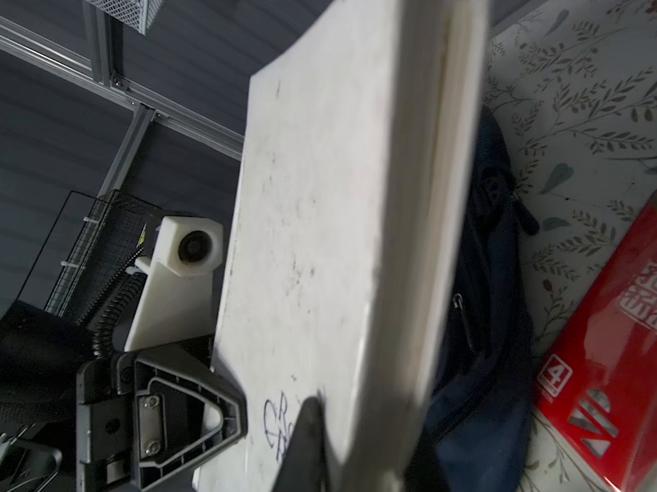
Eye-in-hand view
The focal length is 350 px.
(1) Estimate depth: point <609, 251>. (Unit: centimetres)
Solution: Roughly 22.7 cm.
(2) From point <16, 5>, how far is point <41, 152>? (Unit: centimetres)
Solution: Roughly 25.0 cm.
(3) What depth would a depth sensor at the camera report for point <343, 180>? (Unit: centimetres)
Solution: Roughly 8.6 cm.
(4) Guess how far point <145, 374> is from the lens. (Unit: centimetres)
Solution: Roughly 19.4 cm.
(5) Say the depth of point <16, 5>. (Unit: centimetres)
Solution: Roughly 66.8 cm.
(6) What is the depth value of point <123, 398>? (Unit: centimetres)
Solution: Roughly 19.8 cm.
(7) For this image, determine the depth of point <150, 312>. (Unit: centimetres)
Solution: Roughly 21.9 cm.
